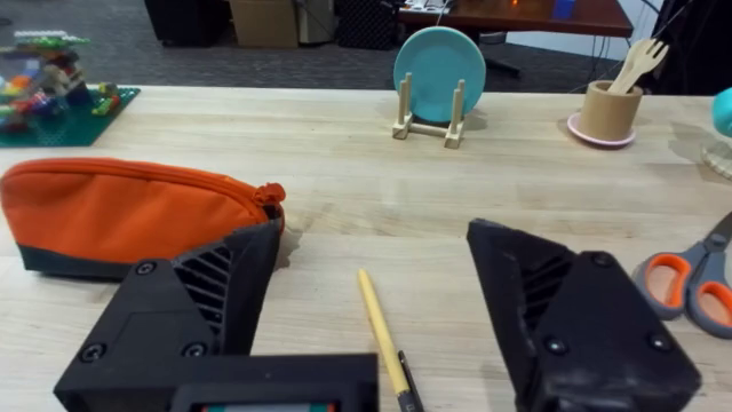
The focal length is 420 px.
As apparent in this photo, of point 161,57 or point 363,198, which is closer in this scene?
point 363,198

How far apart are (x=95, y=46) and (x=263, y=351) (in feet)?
12.765

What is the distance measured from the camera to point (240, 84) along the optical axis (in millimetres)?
2732

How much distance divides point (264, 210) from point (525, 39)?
325.9 cm

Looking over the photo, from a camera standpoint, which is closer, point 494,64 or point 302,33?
point 494,64

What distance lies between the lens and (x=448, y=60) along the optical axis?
0.507 meters

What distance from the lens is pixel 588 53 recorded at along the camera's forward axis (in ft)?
9.785

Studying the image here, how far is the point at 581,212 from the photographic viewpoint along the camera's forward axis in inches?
16.77

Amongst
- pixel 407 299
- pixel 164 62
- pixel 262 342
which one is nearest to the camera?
pixel 262 342

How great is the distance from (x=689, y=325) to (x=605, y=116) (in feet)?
0.873

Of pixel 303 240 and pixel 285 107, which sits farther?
pixel 285 107

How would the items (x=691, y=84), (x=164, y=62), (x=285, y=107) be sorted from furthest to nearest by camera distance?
(x=164, y=62) > (x=691, y=84) > (x=285, y=107)

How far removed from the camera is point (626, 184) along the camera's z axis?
0.460m

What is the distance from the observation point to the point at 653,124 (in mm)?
559

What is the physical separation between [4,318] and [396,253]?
1.069 ft

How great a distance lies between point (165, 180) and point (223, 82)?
2.657 meters

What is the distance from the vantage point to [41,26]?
3687 millimetres

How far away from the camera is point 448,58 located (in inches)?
19.93

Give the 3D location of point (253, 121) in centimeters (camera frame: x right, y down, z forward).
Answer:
(-16.2, -10.8, 57.5)

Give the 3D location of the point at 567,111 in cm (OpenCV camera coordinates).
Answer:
(27.5, -12.4, 58.6)

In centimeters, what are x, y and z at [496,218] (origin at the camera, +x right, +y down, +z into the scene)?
(12.6, 1.8, 42.1)

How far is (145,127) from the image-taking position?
564 mm

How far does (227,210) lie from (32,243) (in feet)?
0.594
